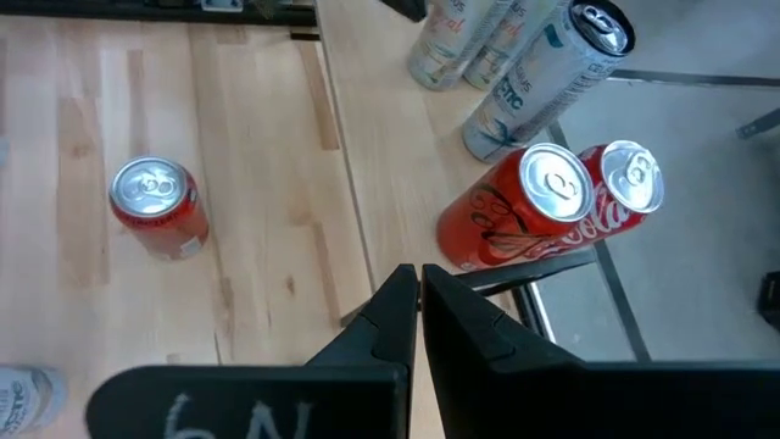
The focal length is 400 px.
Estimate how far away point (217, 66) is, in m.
0.51
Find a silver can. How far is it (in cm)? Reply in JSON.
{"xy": [461, 23], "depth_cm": 32.8}
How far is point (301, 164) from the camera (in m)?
0.49
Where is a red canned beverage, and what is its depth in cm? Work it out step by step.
Location: (521, 207)
Edges: (493, 168), (531, 247)
Size in the image = sqrt((531 - 493)^2 + (247 - 168)^2) = 88 px
Physical size: about 5.8 cm
Depth = focal length * physical size / size in the image = 400 * 5.8 / 88 = 26.4 cm
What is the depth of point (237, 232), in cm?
44.1
